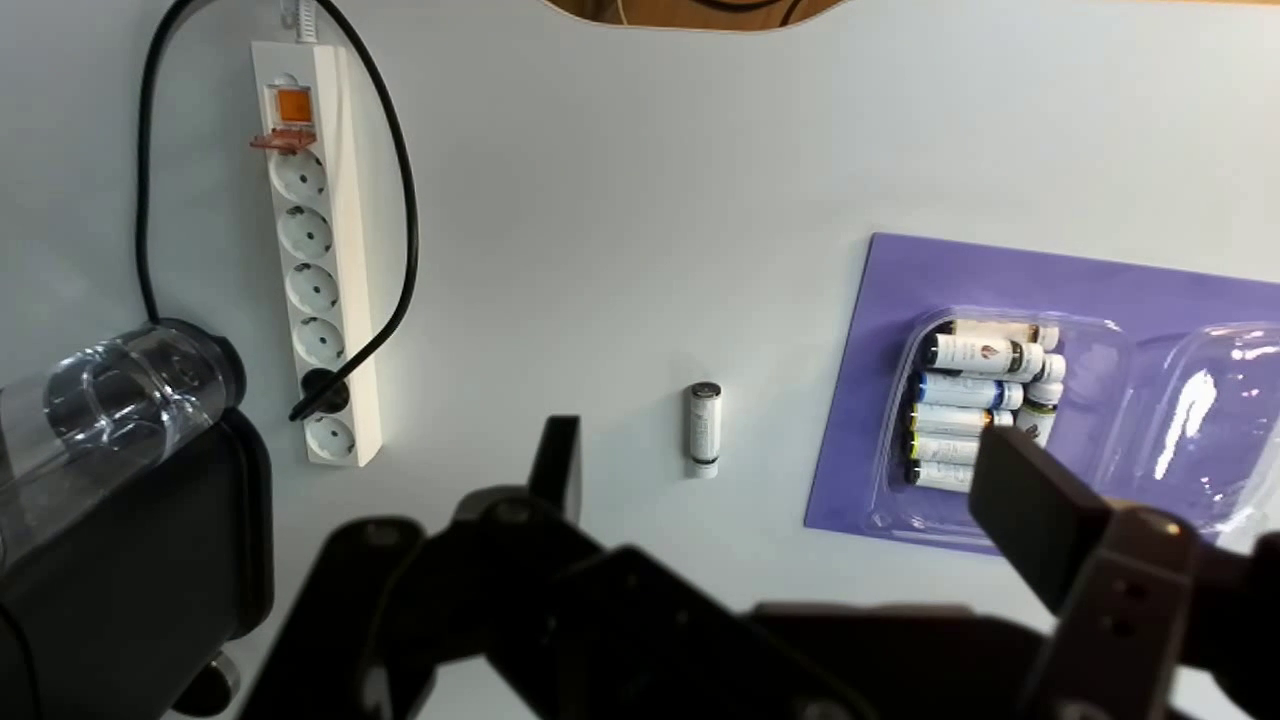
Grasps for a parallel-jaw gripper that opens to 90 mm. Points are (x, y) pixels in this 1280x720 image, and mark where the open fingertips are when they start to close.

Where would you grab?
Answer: [[678, 428], [730, 430]]

